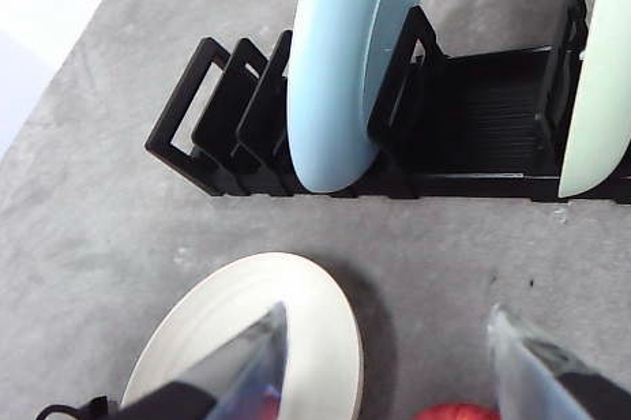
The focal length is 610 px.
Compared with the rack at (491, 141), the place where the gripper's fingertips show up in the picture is lower.
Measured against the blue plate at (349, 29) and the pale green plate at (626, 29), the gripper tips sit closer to the pale green plate.
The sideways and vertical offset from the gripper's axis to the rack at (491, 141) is 70 mm to the right and 39 mm down.
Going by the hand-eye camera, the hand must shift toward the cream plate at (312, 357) down.
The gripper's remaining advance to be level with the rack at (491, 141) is 295 mm.
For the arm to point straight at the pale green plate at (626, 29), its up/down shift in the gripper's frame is 51 mm up.
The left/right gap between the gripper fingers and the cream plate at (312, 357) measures 51 mm to the left.
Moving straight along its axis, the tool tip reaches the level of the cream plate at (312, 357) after 226 mm.
